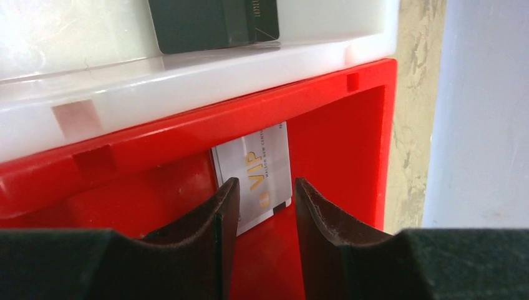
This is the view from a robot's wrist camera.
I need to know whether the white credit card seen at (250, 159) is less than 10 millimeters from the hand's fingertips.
No
